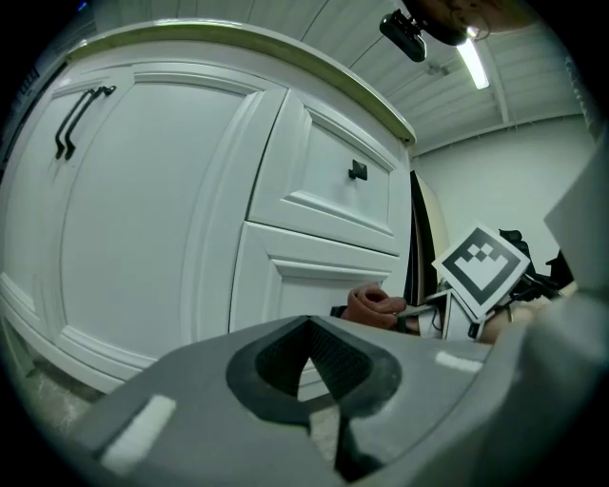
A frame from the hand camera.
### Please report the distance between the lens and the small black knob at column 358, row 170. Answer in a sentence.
In this image, the depth of the small black knob at column 358, row 170 is roughly 0.203 metres.

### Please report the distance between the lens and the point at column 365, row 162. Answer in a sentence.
In this image, the depth of the point at column 365, row 162 is roughly 0.237 metres.

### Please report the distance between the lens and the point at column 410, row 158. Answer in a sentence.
In this image, the depth of the point at column 410, row 158 is roughly 2.197 metres.

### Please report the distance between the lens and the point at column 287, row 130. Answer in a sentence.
In this image, the depth of the point at column 287, row 130 is roughly 0.163 metres.

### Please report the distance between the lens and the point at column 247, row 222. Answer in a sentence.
In this image, the depth of the point at column 247, row 222 is roughly 0.141 metres.

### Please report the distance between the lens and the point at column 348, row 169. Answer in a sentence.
In this image, the depth of the point at column 348, row 169 is roughly 0.217 metres.

